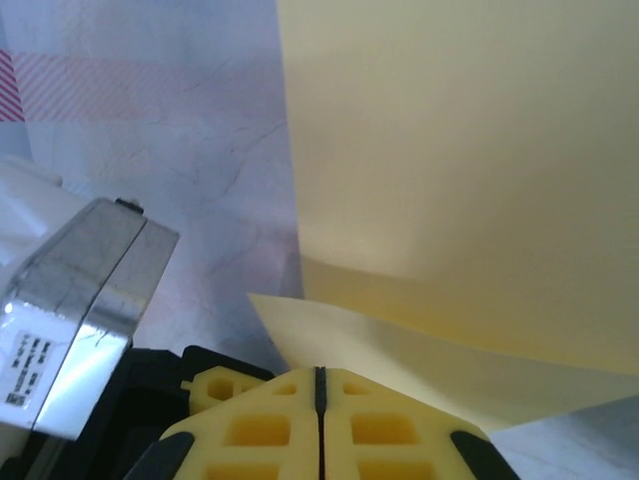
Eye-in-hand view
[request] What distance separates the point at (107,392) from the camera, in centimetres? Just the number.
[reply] 12.3
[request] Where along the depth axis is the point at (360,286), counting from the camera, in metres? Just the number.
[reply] 0.123
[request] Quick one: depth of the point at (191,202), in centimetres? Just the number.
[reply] 19.5
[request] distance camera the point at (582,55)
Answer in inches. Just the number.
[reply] 2.8
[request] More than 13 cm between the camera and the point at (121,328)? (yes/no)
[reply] No
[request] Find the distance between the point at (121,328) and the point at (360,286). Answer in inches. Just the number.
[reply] 2.8
